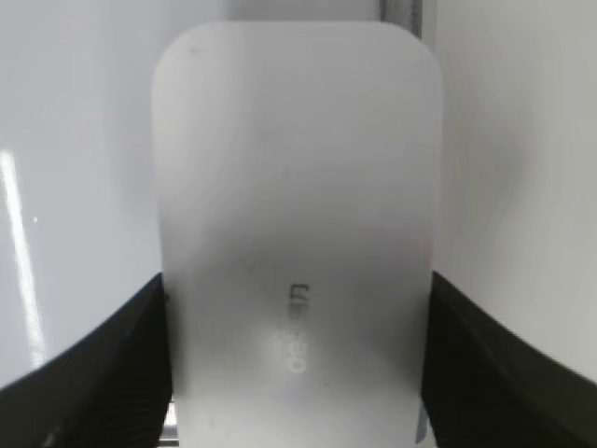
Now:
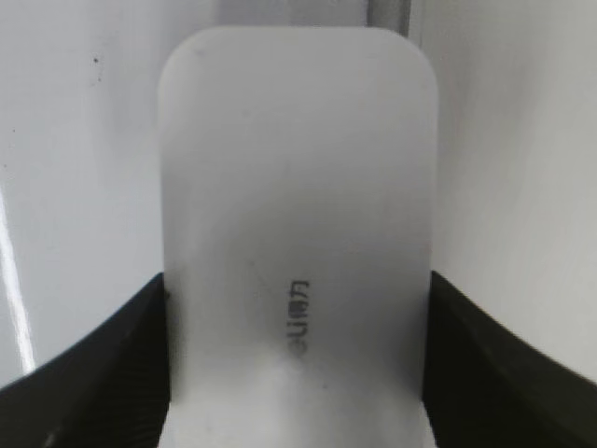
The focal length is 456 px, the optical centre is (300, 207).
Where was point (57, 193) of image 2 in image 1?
out of view
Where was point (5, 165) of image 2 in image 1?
out of view
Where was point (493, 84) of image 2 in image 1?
out of view
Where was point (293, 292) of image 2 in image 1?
moved
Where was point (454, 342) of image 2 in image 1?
on the gripper
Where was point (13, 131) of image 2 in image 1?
out of view
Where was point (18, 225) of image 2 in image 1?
out of view
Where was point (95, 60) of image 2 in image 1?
out of view
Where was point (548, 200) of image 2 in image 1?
out of view
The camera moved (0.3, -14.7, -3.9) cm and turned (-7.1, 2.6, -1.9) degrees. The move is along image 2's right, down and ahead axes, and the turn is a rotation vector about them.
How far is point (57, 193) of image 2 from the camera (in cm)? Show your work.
In image 1: out of view, so can't triangulate
Depth by eye ≈ 17.3 cm
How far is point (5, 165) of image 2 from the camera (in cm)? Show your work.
In image 1: out of view, so can't triangulate
Depth by eye ≈ 17.0 cm
